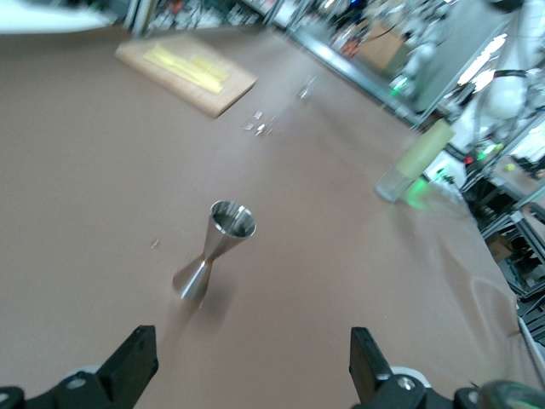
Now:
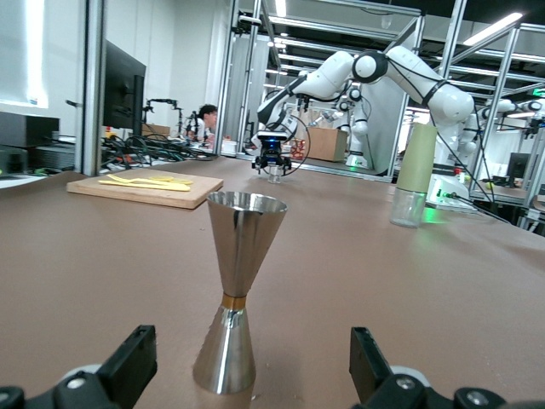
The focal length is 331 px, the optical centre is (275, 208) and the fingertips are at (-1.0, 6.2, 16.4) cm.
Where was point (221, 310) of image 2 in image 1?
[198, 259]
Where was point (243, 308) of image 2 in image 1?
[210, 264]
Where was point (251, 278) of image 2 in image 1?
[221, 255]
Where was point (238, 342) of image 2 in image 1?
[201, 279]
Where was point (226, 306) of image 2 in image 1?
[202, 259]
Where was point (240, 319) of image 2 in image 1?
[207, 269]
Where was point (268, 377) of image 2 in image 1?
[212, 297]
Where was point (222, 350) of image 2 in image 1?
[191, 279]
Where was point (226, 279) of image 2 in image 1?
[206, 250]
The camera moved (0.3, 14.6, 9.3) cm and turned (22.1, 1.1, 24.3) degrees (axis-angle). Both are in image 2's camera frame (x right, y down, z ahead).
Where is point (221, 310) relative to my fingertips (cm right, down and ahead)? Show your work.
Match in image 1: (198, 259)
Lens distortion: small
Without the rotation = (198, 259) rotated by (-22.1, -1.1, -24.3) degrees = (241, 438)
Disparity in y = 438 − 310 = 128 px
Pixels from centre = 438 − 208 = 230 px
Depth = (focal length × move down − pixels from centre × move ahead) ÷ disparity = (331 × 14.6 − 230 × 9.3) ÷ 128 = (4832.6 − 2139) ÷ 128 = 2693.6 ÷ 128 = 21.0 cm
Right of the camera = (x − centre x) × depth ÷ focal length = (221 − 275) × 21.0 ÷ 331 = -3.4 cm
Down from the camera = (y − centre y) × depth ÷ focal length = (310 − 208) × 21.0 ÷ 331 = 6.5 cm
From the fingertips = (right, down, depth) − fingertips = (-3.4, 6.5, 21.0) − (-1.0, 6.2, 16.4) = (-2.4, 0.3, 4.6) cm
If I closed now, would that point be between the fingertips? no
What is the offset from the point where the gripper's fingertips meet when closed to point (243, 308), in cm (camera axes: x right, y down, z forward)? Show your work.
Match in image 1: (210, 264)
Lens distortion: small
Without the rotation = (210, 264) rotated by (-22.1, -1.1, -24.3) degrees = (256, 438)
Disparity in y = 438 − 308 = 130 px
Pixels from centre = 438 − 208 = 230 px
Depth = (focal length × move down − pixels from centre × move ahead) ÷ disparity = (331 × 14.6 − 230 × 9.3) ÷ 130 = (4832.6 − 2139) ÷ 130 = 2693.6 ÷ 130 = 20.7 cm
Right of the camera = (x − centre x) × depth ÷ focal length = (243 − 275) × 20.7 ÷ 331 = -2.0 cm
Down from the camera = (y − centre y) × depth ÷ focal length = (308 − 208) × 20.7 ÷ 331 = 6.3 cm
From the fingertips = (right, down, depth) − fingertips = (-2.0, 6.3, 20.7) − (-1.0, 6.2, 16.4) = (-1.0, 0.1, 4.3) cm
If I closed now, would that point be between the fingertips? no
